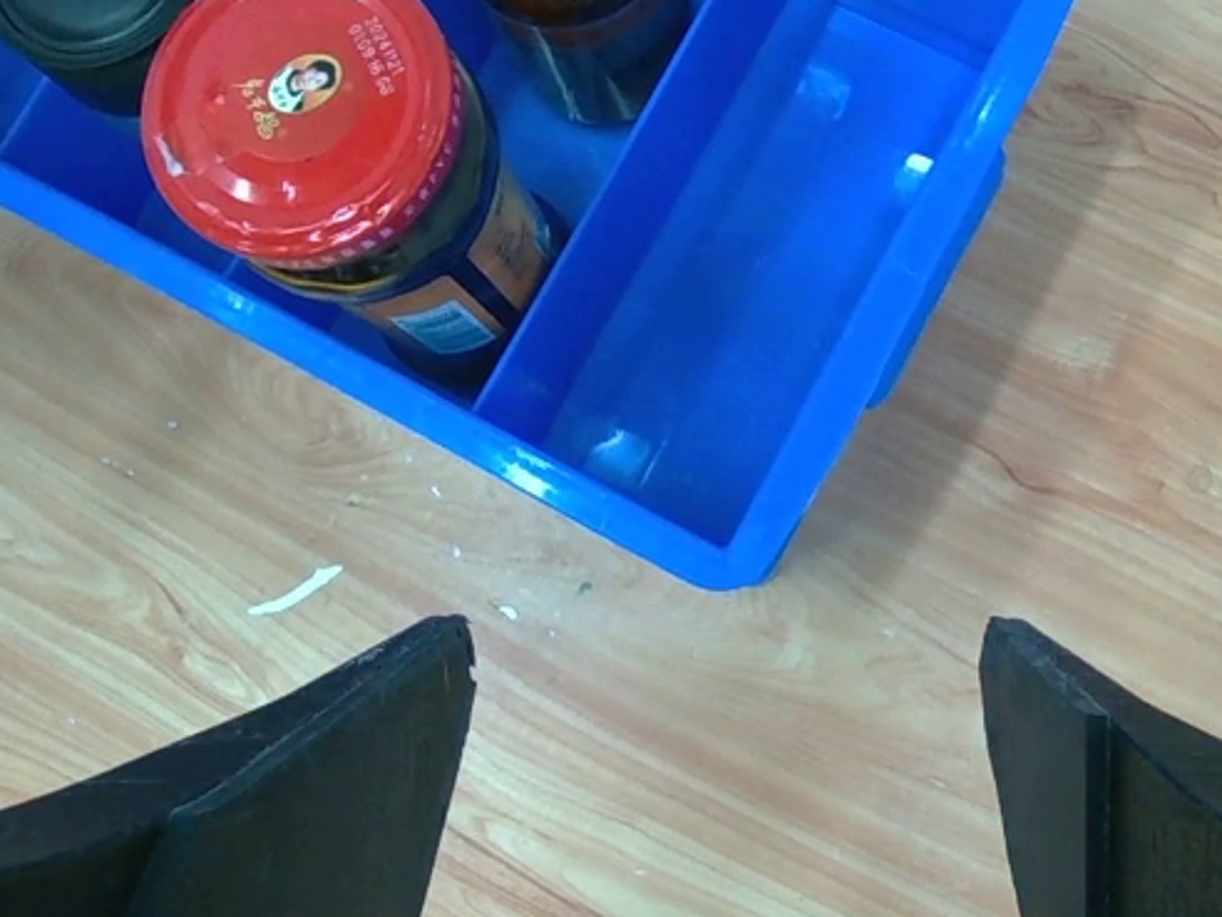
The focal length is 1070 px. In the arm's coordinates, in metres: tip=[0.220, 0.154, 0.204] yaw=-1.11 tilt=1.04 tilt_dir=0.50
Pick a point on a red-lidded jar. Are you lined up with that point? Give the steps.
Red-lidded jar: at (324, 160)
Where the gripper would land if lowered vertically: (785, 667)
Error right in the image ~ -0.086 m
Error up in the image ~ 0.097 m
Image right, in the arm's axes = (cos(yaw), sin(yaw)) = (cos(-1.11), sin(-1.11)) = (0.445, -0.896)
Image up, in the arm's axes = (-sin(yaw), cos(yaw)) = (0.896, 0.445)
Move = error right * image right + error up * image up = -0.086 * (0.445, -0.896) + 0.097 * (0.896, 0.445) = (0.049, 0.120) m
Target = tip + move = (0.220, 0.154) + (0.049, 0.120) = (0.269, 0.274) m
Length of the move = sqrt(0.049**2 + 0.120**2) = 0.130 m
Lined up (within 0.02 m)? 0.130 >= 0.02, so no
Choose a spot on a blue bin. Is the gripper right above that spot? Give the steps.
Blue bin: at (778, 209)
Where the gripper would land if lowered vertically: (785, 667)
Error right in the image ~ -0.003 m
Error up in the image ~ 0.148 m
Image right, in the arm's axes = (cos(yaw), sin(yaw)) = (cos(-1.11), sin(-1.11)) = (0.445, -0.896)
Image up, in the arm's axes = (-sin(yaw), cos(yaw)) = (0.896, 0.445)
Move = error right * image right + error up * image up = -0.003 * (0.445, -0.896) + 0.148 * (0.896, 0.445) = (0.131, 0.069) m
Target = tip + move = (0.220, 0.154) + (0.131, 0.069) = (0.351, 0.223) m
Length of the move = sqrt(0.131**2 + 0.069**2) = 0.148 m
Lined up (within 0.02 m)? 0.148 >= 0.02, so no
